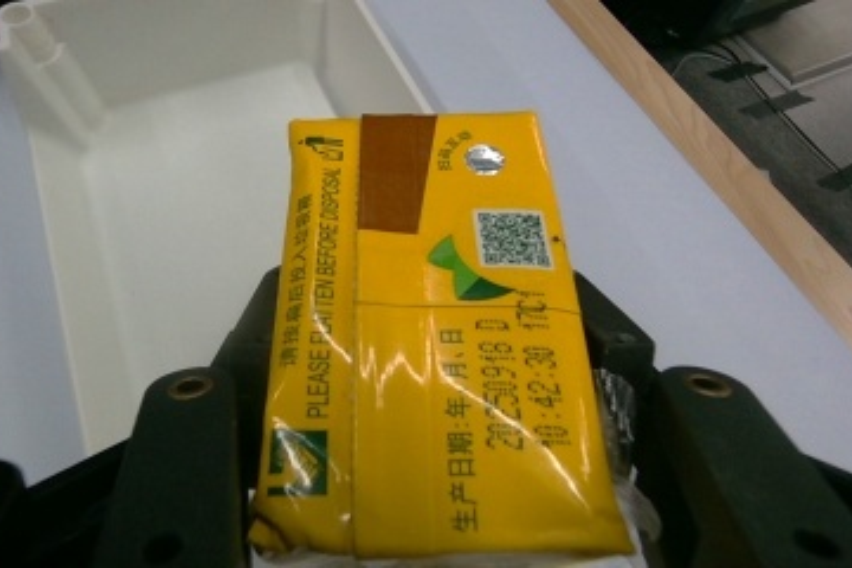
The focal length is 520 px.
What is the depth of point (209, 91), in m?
0.357
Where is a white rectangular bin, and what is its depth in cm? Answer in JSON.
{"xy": [162, 88], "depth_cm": 34.6}
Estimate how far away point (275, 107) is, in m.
0.357
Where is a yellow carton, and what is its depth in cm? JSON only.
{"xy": [434, 455], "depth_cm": 6.7}
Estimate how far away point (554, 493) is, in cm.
6.4
